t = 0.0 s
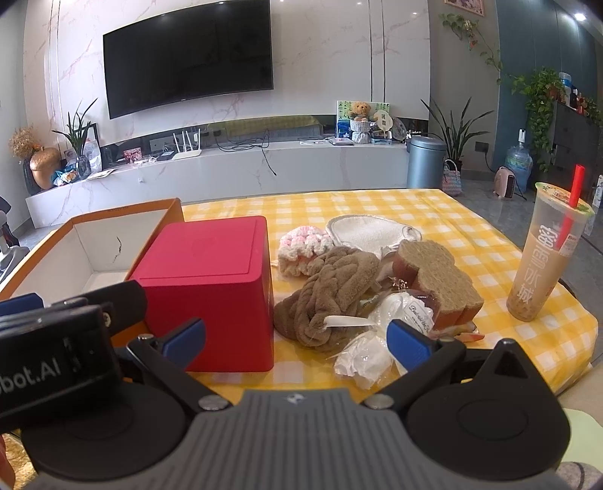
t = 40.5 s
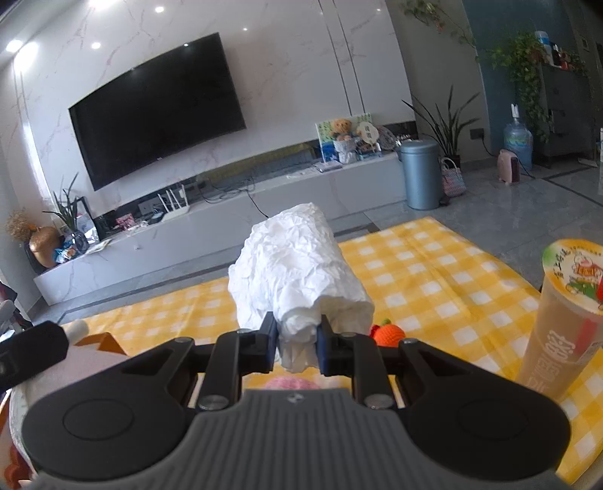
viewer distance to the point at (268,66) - 5 feet.
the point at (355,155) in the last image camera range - 5 feet.
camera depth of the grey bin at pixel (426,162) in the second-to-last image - 5 feet.
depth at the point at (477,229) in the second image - 4 feet.
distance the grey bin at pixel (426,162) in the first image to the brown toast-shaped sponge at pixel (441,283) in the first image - 5 feet.
